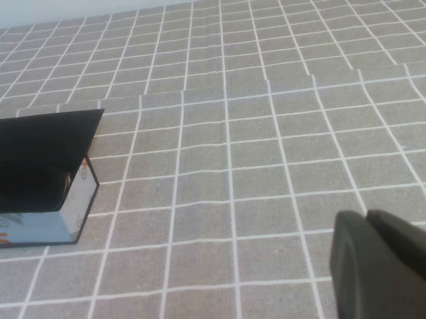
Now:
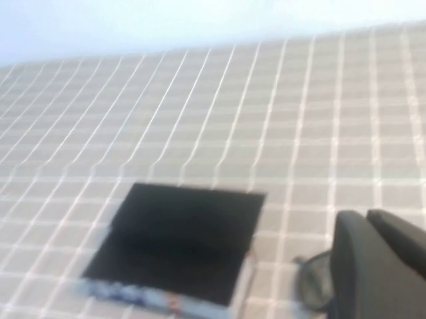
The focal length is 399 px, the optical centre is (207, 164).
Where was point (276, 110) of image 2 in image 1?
[128, 59]
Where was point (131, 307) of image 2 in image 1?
out of view
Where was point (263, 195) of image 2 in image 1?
[102, 109]
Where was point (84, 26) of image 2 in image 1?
out of view
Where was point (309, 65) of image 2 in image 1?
[162, 24]
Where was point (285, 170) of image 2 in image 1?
[135, 104]
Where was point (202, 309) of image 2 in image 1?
[24, 225]
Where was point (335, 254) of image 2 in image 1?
on the gripper
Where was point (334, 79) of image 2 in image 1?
[185, 32]
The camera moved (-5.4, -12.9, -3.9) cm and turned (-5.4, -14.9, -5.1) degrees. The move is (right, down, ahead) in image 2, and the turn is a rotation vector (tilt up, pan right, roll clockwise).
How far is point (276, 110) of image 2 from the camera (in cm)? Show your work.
Same point in image 1: (128, 59)
Lens distortion: small
With the camera's turn undone = (128, 59) rotated by (5.4, 14.9, 5.1) degrees = (243, 17)
Shift in y = 17 - 110 = -93 px
Pixels from centre = 17 - 164 = -147 px
Depth = (focal length * move down - pixels from centre * move ahead) / shift = (399 * (-12.9) - (-147) * (-3.9)) / (-93) = (-5147.1 - 573.3) / (-93) = -5720.4 / (-93) = 61.5 cm
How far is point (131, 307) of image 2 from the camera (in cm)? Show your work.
Same point in image 1: out of view, so can't triangulate
Depth by eye: about 42.6 cm
